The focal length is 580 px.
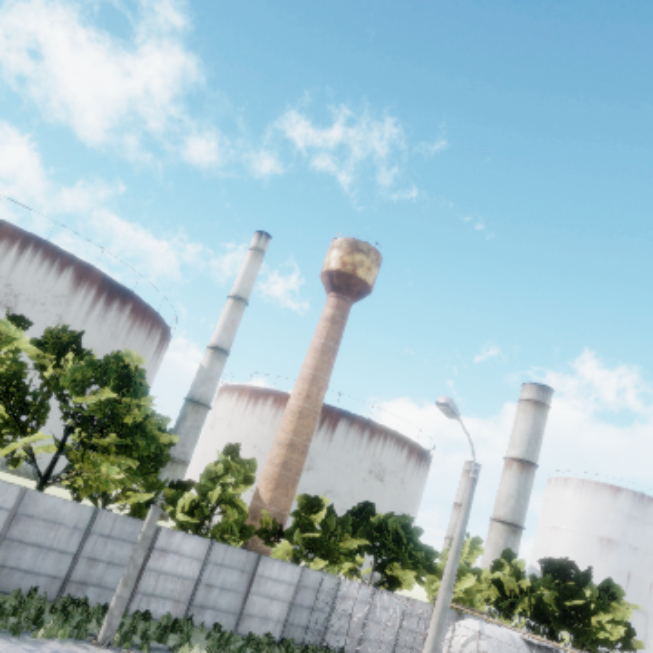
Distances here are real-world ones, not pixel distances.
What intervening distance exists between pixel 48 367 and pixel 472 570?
110 feet

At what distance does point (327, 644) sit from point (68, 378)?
18202mm

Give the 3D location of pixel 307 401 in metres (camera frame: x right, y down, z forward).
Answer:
(-2.51, 9.70, 71.65)

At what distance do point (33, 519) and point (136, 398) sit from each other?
19.3 feet

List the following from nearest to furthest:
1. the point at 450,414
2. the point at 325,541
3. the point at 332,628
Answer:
the point at 450,414
the point at 332,628
the point at 325,541

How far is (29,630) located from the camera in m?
17.0

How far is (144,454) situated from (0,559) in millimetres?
6401

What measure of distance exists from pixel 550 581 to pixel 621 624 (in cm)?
531

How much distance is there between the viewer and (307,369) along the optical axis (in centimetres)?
7348

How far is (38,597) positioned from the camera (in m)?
20.0

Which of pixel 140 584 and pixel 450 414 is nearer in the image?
pixel 450 414

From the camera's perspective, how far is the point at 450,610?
37.3 meters

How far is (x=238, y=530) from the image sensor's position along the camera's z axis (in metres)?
29.1

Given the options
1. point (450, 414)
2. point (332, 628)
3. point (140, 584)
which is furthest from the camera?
point (332, 628)

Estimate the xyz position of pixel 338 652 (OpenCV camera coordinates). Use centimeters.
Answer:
(56, 1676, 2865)

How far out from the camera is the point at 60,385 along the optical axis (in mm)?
21352

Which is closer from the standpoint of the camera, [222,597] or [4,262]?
[222,597]

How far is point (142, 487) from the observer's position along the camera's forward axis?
28.9 m

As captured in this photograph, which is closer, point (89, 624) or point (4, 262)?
point (89, 624)

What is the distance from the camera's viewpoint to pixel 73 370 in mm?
21972

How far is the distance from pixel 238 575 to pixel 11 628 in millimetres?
11771

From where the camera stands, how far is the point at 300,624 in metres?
28.8

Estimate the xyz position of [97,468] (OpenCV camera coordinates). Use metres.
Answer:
(-9.92, 6.23, 24.33)
